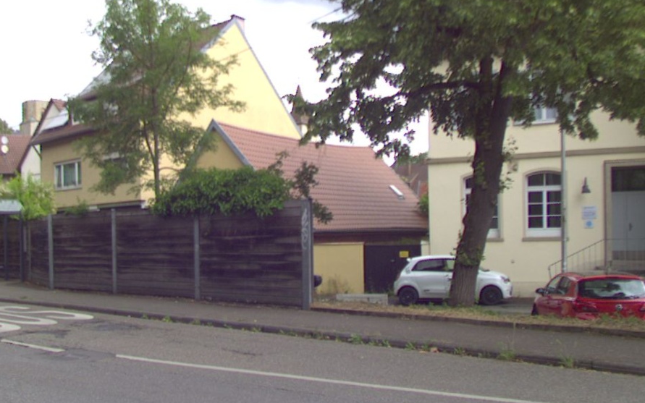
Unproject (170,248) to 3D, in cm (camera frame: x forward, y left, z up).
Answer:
(1613, 346, -104)

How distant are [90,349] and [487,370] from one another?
5.39m

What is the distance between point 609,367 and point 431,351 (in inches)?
82.6

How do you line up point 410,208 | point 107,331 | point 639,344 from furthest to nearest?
point 410,208, point 107,331, point 639,344

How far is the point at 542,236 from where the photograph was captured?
25260 millimetres

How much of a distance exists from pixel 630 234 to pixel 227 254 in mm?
15892

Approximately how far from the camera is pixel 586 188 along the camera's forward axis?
24730 millimetres

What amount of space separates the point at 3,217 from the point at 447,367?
63.4 feet

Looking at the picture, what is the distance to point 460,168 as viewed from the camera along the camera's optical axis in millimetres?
25974

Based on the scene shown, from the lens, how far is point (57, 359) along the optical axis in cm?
925

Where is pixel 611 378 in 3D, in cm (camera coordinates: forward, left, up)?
(805, -298, -182)

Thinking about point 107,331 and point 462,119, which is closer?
point 107,331

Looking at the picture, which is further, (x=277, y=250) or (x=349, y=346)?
(x=277, y=250)

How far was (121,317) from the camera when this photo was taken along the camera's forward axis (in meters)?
13.6

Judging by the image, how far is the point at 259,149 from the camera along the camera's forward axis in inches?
1202

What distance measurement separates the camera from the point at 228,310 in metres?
13.7

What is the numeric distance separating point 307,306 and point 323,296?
3.25 feet

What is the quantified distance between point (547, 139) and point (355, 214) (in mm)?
9029

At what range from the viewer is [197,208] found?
1536 cm

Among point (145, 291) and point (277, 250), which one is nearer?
point (277, 250)

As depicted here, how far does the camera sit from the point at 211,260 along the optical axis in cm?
1526

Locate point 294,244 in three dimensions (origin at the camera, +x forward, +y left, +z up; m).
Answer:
(13.91, 0.57, -0.79)

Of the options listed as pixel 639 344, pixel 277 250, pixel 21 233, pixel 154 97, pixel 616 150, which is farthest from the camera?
pixel 616 150
